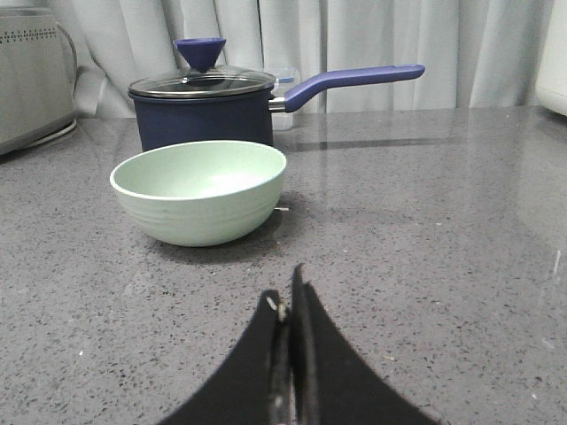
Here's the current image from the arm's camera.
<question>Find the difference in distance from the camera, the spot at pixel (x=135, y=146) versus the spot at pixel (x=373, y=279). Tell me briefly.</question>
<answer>The gap is 31.6 cm.</answer>
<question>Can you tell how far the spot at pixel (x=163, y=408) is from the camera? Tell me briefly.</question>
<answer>Somewhere near 20.0 cm.</answer>
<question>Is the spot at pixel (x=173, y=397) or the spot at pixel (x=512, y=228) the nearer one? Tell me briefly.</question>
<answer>The spot at pixel (x=173, y=397), it seems.</answer>
